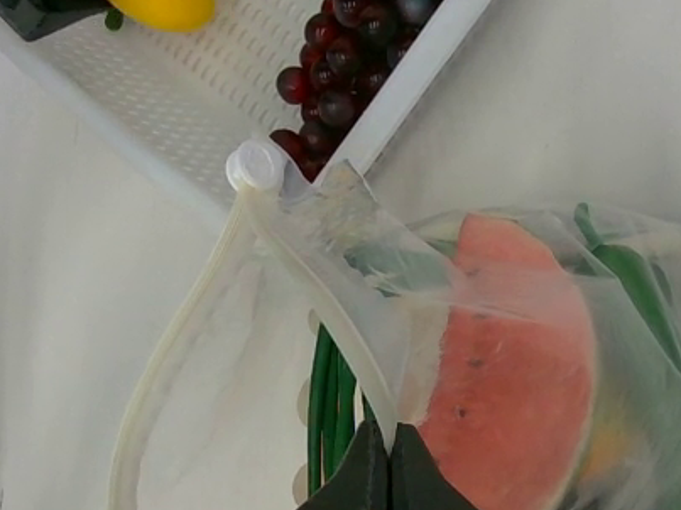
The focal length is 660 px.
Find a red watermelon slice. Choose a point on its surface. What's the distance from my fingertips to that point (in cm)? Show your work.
Where the fingertips would meet: pixel (389, 439), depth ≈ 14.9 cm
Red watermelon slice: pixel (504, 429), depth ≈ 23.6 cm
Forward = object depth - fingertip depth = 23.6 - 14.9 = 8.7 cm
Right of the fingertips ≈ 4.0 cm
Down from the fingertips ≈ 0.8 cm
Straight-line distance = sqrt(forward^2 + right^2 + down^2) = sqrt(8.7^2 + 4.0^2 + 0.8^2) = 9.6 cm
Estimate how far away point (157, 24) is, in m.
0.407
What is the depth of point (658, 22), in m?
0.347
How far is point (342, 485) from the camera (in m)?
0.105
